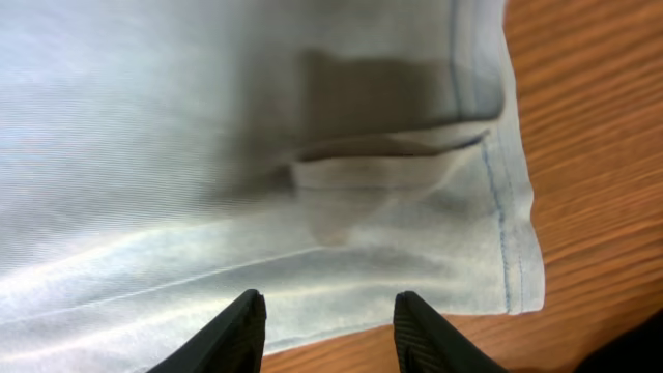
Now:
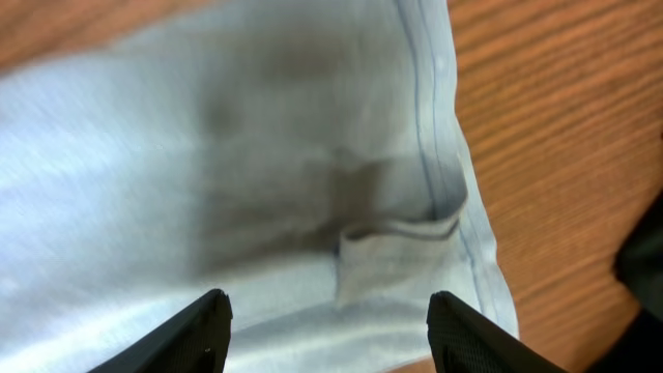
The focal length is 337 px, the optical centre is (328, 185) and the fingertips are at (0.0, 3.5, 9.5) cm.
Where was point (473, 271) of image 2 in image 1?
[502, 227]
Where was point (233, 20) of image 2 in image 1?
out of view
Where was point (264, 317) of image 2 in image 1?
[262, 258]
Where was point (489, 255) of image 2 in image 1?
[522, 210]
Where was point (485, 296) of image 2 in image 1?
[511, 257]
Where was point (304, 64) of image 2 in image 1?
out of view
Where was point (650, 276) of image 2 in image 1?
out of view
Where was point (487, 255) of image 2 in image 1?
[520, 209]
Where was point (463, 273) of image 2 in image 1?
[489, 228]
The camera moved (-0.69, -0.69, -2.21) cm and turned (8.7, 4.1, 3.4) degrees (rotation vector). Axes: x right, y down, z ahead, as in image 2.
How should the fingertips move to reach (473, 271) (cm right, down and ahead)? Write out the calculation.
Match in image 1: (502, 227)
Lens distortion: small
With the camera's turn undone = (502, 227) rotated by (-8.7, -4.1, -3.4) degrees = (480, 268)
Shift in x = 480 - 473 = 7 px, too small to triangulate
Estimated depth ≈ 16.8 cm
Right of the camera = (x - centre x) · depth / focal length = (473 - 328) · 16.8 / 337 = 7.2 cm
Down from the camera = (y - centre y) · depth / focal length = (271 - 185) · 16.8 / 337 = 4.3 cm
From the fingertips = (right, down, depth) - fingertips = (7.2, 4.3, 16.8) - (0.0, 3.5, 9.5) = (7.2, 0.8, 7.3) cm
Would closing now pinch that exact spot? no
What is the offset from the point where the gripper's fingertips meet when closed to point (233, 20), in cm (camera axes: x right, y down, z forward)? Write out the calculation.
Match in image 1: out of view, so can't triangulate
Estimated depth ≈ 12.1 cm
Right of the camera = (x - centre x) · depth / focal length = (233 - 328) · 12.1 / 337 = -3.4 cm
Down from the camera = (y - centre y) · depth / focal length = (20 - 185) · 12.1 / 337 = -5.9 cm
From the fingertips = (right, down, depth) - fingertips = (-3.4, -5.9, 12.1) - (0.0, 3.5, 9.5) = (-3.4, -9.4, 2.6) cm
Would closing now pinch that exact spot? no
